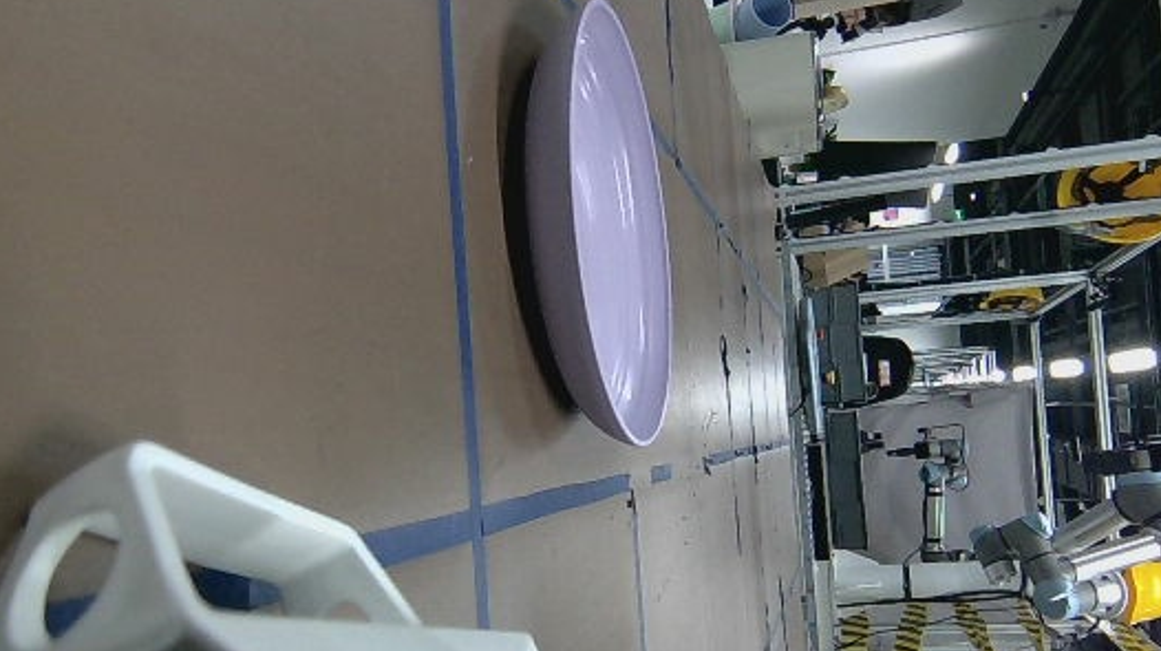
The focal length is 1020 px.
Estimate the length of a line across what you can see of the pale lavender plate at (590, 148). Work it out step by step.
Physical size ≈ 17.0 cm
Edges: (576, 14), (618, 438)
Apparent size = √((618 − 576)² + (438 − 14)²) = 426 px
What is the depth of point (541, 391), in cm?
40.7
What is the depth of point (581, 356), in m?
0.392
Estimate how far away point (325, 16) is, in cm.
25.5
